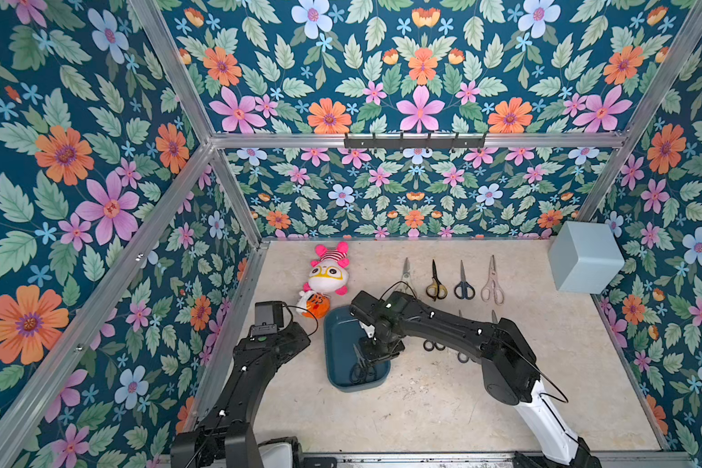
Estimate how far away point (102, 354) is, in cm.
64.4
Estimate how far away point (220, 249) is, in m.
1.05
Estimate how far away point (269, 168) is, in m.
1.04
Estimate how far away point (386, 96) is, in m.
0.87
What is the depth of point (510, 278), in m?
1.12
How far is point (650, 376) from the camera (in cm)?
90.2
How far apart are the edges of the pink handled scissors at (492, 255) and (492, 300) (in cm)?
17.4
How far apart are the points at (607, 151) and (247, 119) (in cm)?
105.5
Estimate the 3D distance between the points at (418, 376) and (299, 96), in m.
0.82
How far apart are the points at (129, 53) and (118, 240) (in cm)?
39.6
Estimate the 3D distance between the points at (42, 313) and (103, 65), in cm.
48.1
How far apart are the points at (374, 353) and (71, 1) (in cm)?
87.3
